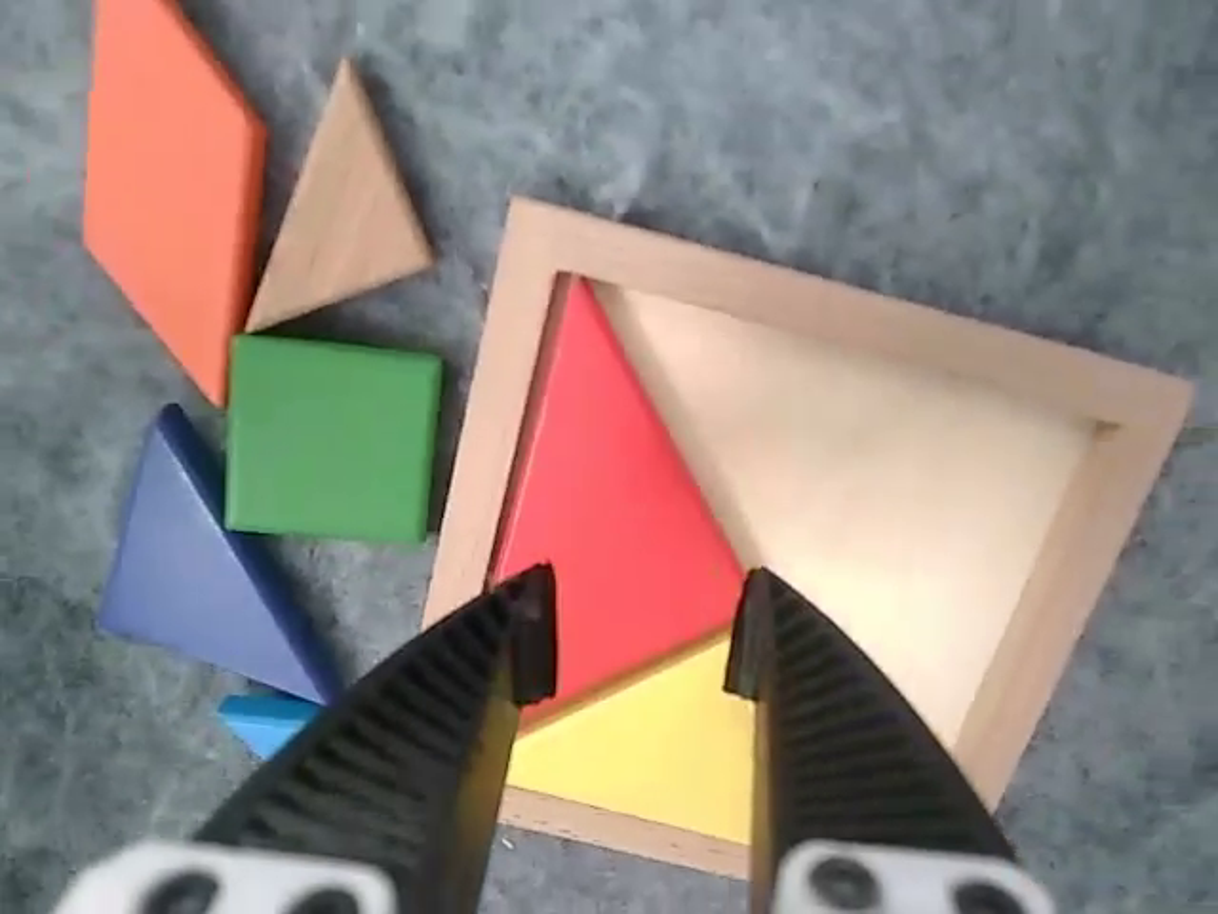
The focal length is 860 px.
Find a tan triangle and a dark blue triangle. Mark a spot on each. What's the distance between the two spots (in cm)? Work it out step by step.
Tan triangle: at (339, 218), depth: about 14.7 cm
Dark blue triangle: at (193, 574), depth: about 16.7 cm
Gap in the image plane: about 7.2 cm
Depth gap = 16.7 - 14.7 = 2.0 cm
Straight-line distance = sqrt(gap in the image plane^2 + depth gap^2) = sqrt(7.2^2 + 2.0^2) = 7.5 cm
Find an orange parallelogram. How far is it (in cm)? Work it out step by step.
Pixel: (168, 181)
Edge pixels: (83, 198), (262, 205)
Apparent size = sqrt((262 - 83)^2 + (205 - 198)^2) = 179 px
Physical size: about 3.1 cm
Depth = focal length * physical size / apparent size = 860 * 3.1 / 179 = 14.9 cm
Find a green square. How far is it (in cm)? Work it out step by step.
Pixel: (328, 435)
Edge pixels: (225, 430), (435, 448)
Apparent size = sqrt((435 - 225)^2 + (448 - 430)^2) = 211 px
Physical size: about 3.7 cm
Depth = focal length * physical size / apparent size = 860 * 3.7 / 211 = 15.1 cm
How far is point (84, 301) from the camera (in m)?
0.162
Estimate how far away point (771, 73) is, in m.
0.147
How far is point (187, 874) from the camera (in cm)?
7.1
